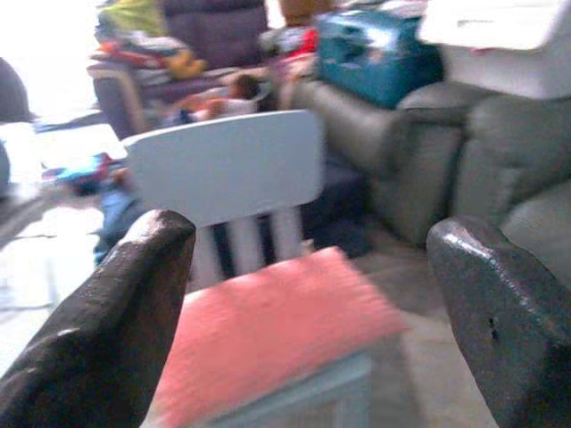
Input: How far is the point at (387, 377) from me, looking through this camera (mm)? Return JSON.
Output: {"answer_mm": 856}
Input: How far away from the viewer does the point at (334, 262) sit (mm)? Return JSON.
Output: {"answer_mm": 714}
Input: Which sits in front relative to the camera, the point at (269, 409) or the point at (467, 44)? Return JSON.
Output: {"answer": "point at (269, 409)"}
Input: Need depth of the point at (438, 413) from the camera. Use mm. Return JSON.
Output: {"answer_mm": 792}
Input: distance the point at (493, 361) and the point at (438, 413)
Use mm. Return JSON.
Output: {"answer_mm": 881}
